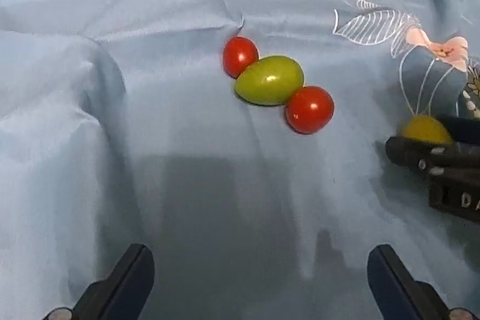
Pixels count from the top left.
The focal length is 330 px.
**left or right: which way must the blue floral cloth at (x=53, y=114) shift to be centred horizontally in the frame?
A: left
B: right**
B

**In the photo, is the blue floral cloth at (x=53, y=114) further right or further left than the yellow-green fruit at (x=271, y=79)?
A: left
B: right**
A

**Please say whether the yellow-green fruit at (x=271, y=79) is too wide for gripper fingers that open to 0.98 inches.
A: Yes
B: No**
A

